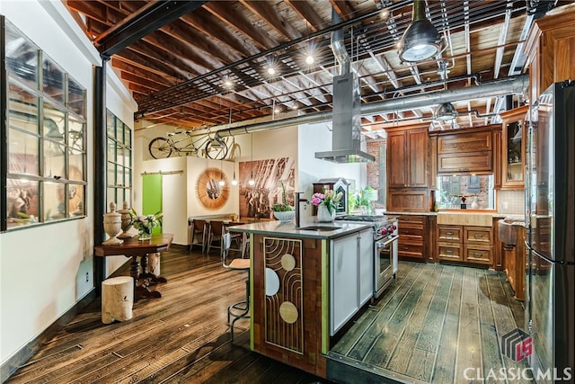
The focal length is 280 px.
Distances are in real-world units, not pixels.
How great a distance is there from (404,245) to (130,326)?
189 inches

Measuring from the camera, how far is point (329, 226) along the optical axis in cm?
303

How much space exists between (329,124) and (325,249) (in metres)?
6.40

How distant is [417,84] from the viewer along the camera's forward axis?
4.96m

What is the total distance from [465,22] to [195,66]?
3.75 m

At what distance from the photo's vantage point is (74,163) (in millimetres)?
3293

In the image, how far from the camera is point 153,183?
7738 millimetres

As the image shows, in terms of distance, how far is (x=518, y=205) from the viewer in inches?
187

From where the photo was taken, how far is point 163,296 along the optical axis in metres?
3.87

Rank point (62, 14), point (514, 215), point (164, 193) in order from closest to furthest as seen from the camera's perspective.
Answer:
point (62, 14) → point (514, 215) → point (164, 193)

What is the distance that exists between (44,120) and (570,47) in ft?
14.3

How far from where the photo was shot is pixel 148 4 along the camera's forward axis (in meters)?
2.83

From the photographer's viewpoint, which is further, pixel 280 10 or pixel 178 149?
pixel 178 149

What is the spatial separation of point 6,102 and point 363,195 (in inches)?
342

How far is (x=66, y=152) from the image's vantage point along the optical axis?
3.11 metres

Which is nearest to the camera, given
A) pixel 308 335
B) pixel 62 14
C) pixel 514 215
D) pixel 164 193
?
pixel 308 335

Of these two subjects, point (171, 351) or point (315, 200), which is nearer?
point (171, 351)

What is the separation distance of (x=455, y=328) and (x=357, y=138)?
97.4 inches

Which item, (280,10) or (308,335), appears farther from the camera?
(280,10)

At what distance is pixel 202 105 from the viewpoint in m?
6.68

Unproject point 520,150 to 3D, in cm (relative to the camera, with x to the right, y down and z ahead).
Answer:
(369, -65, 443)

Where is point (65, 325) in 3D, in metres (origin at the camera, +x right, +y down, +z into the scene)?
(-2.38, 1.43, 3.00)

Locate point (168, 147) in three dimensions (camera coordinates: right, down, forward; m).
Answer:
(-3.55, -1.34, 8.34)
